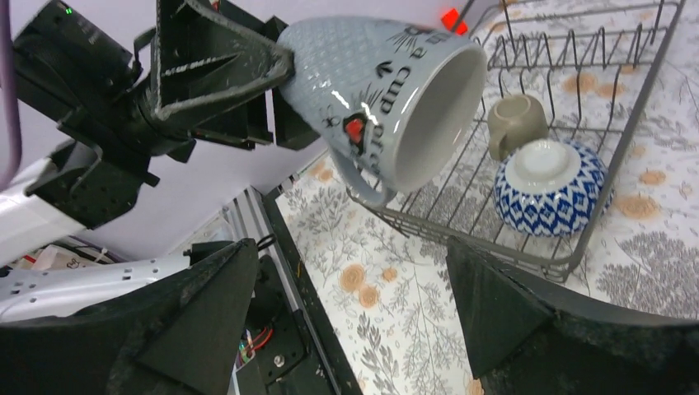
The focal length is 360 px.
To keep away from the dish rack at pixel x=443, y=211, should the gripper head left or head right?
Left
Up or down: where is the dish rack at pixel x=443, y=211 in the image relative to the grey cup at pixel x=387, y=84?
Down
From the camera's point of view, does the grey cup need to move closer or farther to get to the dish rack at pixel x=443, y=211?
Farther
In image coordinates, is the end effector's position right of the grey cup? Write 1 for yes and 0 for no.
0
